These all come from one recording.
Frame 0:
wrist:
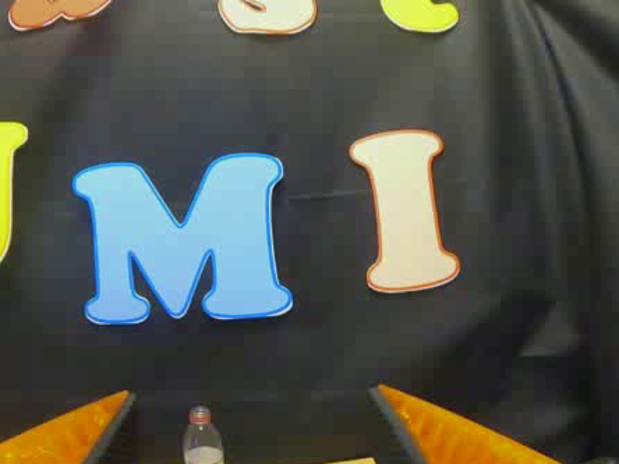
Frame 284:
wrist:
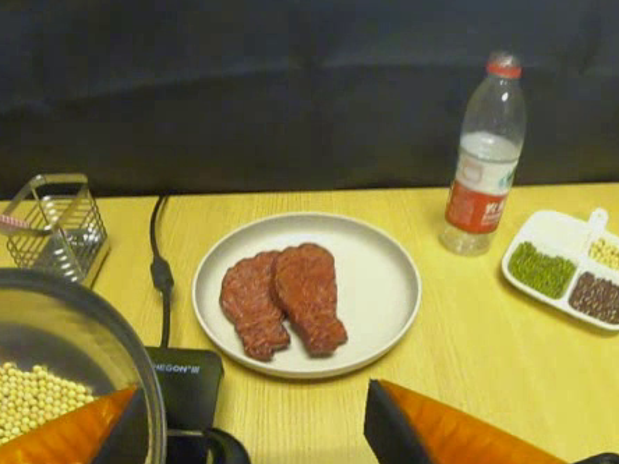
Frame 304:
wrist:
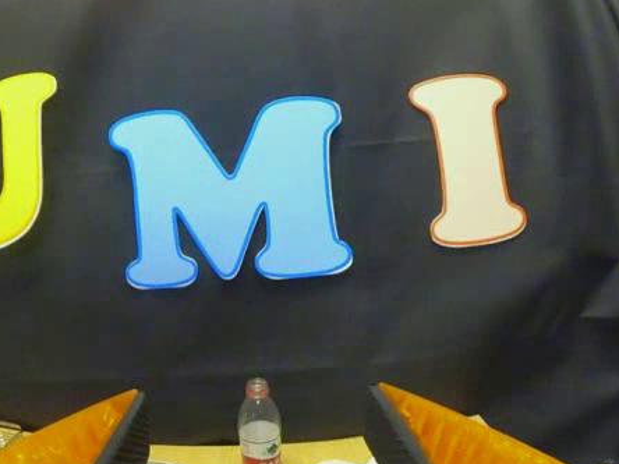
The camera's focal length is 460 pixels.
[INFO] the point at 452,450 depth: 4.1 inches.
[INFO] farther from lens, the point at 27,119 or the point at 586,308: The point at 586,308.
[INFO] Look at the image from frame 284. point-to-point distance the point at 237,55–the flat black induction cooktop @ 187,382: 15.6 inches.
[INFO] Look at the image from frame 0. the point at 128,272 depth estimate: 27.9 inches.
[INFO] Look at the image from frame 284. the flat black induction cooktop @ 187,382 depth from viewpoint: 11.4 inches.
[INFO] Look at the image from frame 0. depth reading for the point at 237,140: 28.3 inches.
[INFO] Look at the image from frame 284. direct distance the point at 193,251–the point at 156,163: 6.1 inches.
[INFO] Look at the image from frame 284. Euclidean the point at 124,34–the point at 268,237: 12.3 inches.
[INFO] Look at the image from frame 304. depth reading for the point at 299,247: 27.0 inches.
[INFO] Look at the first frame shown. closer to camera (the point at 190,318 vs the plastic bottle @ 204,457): The plastic bottle @ 204,457.
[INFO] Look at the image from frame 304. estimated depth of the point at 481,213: 27.3 inches.
